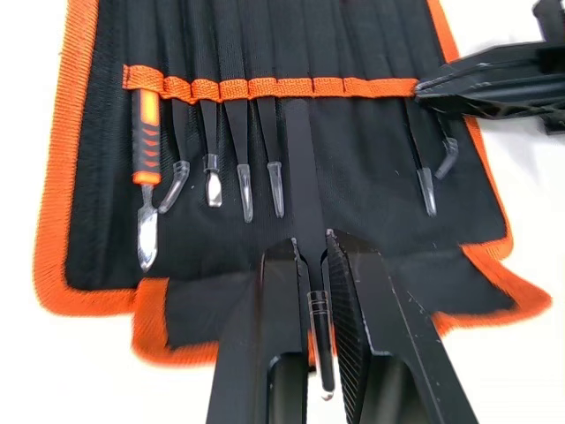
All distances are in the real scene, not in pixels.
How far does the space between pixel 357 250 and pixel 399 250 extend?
92 millimetres

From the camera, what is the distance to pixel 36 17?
0.170 m

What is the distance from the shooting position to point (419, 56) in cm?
19.4

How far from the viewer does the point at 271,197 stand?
16.1 cm

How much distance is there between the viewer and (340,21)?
190mm

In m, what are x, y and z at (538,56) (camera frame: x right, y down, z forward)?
(0.122, -0.073, 0.163)

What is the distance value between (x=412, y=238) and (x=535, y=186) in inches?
3.18

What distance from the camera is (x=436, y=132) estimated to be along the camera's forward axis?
0.184m

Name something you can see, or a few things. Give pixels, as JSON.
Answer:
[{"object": "orange band", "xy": [265, 87]}]

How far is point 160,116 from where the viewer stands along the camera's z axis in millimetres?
151

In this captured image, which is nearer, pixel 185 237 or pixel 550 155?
pixel 185 237

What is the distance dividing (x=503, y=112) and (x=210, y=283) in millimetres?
165

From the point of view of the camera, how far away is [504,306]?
0.460ft

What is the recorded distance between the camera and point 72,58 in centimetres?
14.0

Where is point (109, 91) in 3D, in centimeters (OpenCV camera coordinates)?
(-7.0, -4.9, 14.1)

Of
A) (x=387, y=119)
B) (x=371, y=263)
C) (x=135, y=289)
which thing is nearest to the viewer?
(x=371, y=263)

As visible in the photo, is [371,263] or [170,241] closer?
[371,263]

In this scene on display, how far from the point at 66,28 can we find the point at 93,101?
0.034 m
